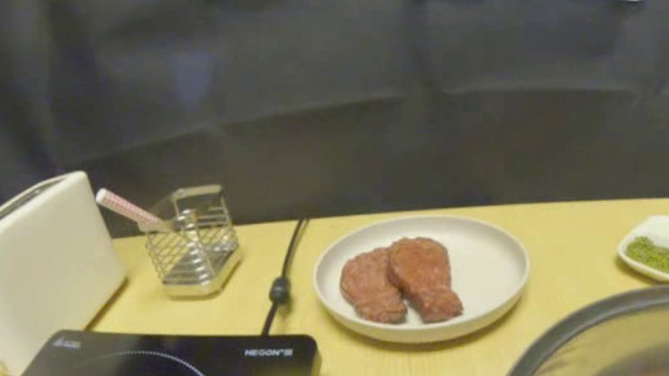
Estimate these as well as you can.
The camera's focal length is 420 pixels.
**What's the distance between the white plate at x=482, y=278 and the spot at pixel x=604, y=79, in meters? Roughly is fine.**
0.40 m.

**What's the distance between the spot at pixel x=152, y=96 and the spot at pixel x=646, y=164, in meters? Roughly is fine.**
0.81 m.

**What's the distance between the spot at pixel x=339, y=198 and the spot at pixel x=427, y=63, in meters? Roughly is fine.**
0.26 m.

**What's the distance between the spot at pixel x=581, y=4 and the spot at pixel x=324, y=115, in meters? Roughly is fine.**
0.42 m.

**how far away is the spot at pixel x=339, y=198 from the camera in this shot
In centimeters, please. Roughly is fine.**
63 cm.

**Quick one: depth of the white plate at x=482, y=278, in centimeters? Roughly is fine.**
39 cm.

